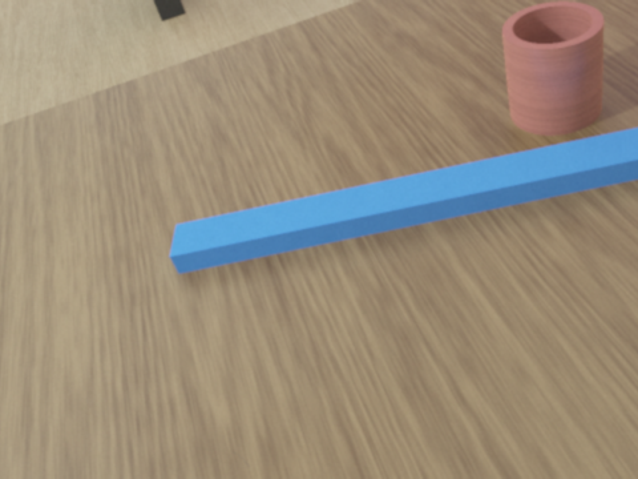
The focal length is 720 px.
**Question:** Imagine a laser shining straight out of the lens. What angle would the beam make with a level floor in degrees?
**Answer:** 40

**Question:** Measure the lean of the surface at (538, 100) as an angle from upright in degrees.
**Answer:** 1

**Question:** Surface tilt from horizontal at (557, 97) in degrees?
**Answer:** 89

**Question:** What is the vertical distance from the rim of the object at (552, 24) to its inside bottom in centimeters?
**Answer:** 3.8

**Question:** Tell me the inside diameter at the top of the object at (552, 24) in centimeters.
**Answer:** 3.6

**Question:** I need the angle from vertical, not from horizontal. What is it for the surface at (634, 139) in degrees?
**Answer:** 90

